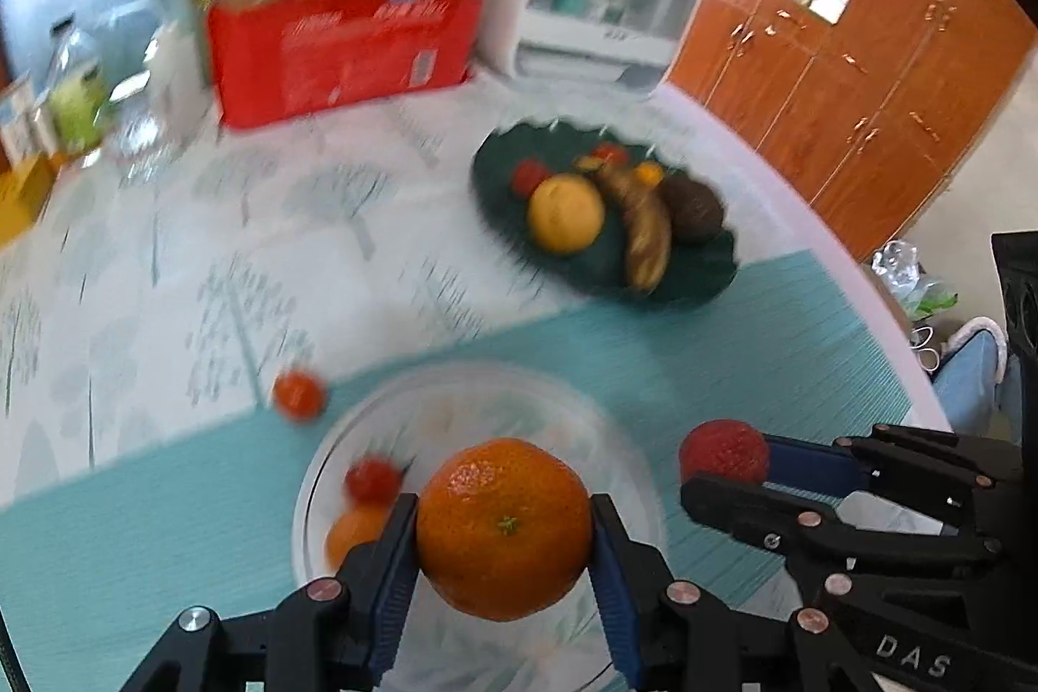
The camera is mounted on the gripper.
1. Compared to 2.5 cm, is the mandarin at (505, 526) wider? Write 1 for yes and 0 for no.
1
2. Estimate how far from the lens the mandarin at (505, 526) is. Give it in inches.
4
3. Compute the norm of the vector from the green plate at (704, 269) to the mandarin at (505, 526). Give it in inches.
13
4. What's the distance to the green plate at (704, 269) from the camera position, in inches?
13
